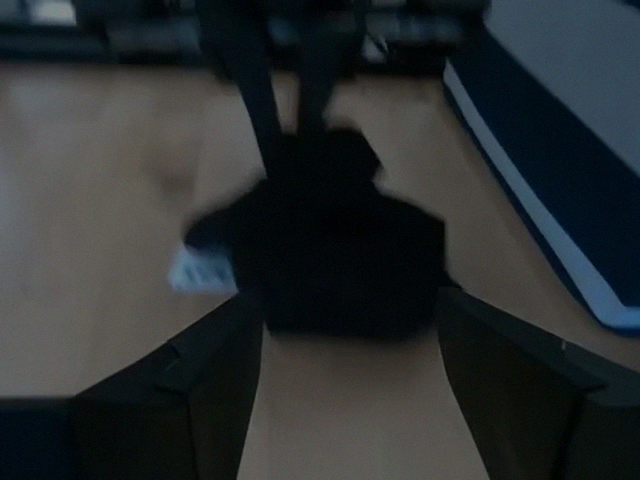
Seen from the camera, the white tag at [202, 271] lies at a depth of 26.6 cm.
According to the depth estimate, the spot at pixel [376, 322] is 19.9 cm from the camera.
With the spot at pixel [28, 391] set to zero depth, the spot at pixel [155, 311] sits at 4.1 cm.
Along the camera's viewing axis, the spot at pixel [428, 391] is 23.4 cm out.
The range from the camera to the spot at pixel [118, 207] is 31.2 cm.
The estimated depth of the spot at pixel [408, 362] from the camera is 24.5 cm.
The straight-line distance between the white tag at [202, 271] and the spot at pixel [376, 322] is 12.1 cm.
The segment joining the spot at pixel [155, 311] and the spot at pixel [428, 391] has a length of 16.1 cm.
